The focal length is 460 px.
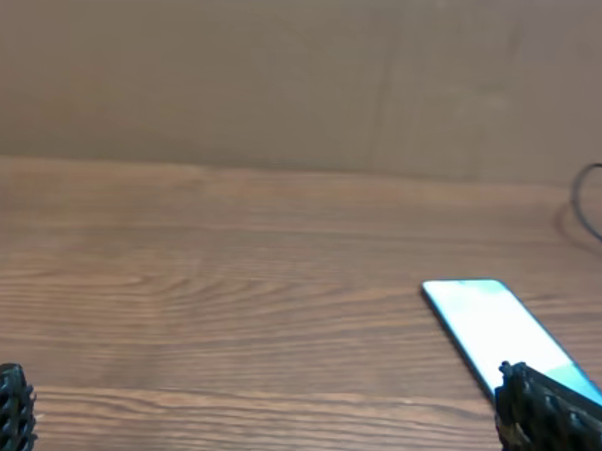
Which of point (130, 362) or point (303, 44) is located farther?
point (303, 44)

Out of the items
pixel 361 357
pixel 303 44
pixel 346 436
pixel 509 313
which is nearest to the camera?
pixel 346 436

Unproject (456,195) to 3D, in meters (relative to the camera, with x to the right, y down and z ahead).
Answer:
(0.194, -0.038, 0.603)

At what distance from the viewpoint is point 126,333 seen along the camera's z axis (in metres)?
0.328

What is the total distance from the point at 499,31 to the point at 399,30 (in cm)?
11.9

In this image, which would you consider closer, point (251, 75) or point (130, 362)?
point (130, 362)

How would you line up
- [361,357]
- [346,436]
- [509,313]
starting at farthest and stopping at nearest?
[509,313] → [361,357] → [346,436]

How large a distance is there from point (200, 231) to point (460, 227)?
28.7cm

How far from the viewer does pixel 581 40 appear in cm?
58.3

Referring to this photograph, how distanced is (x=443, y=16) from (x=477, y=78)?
90 millimetres

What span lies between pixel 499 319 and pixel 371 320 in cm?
10.1

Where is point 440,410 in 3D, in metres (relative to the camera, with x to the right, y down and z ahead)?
(0.089, 0.120, 0.306)

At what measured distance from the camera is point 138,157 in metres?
0.610

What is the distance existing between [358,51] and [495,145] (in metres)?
0.229

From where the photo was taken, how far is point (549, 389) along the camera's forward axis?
8.6 cm

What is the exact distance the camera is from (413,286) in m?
0.421

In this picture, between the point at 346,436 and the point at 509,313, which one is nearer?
the point at 346,436

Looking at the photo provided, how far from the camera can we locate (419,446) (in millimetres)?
280

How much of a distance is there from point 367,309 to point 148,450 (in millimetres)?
204

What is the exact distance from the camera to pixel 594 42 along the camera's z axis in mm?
586

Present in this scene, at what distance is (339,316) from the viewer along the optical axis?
374mm

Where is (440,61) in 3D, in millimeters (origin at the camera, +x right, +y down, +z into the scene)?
(168, -200, 579)

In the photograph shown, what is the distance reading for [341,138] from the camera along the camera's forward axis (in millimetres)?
619
